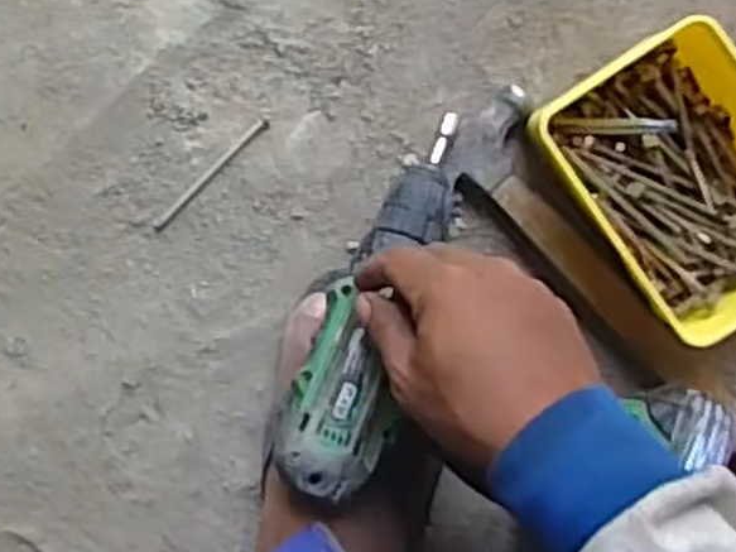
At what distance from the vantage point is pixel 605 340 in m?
0.66

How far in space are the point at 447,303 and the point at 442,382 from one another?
3.6 cm

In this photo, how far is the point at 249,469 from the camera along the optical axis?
633 millimetres

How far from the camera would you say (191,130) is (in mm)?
625

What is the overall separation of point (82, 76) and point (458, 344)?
0.30m

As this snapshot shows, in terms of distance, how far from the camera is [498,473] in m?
0.45

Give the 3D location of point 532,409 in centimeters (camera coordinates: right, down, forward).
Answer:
(6.7, 5.5, 45.2)

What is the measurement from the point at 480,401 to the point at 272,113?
0.26 meters

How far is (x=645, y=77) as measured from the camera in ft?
1.97

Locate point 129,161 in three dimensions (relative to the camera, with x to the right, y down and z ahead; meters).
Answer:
(-0.152, -0.072, 0.620)

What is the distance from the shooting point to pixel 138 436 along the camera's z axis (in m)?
0.63

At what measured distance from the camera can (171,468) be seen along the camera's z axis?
2.071 feet

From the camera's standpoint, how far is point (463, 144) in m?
0.62

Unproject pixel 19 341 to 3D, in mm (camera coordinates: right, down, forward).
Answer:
(-220, 42, 616)

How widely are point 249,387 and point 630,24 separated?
32.5cm

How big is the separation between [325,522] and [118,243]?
0.21 meters

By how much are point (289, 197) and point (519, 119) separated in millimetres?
147

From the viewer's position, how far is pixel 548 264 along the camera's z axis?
63.8 centimetres
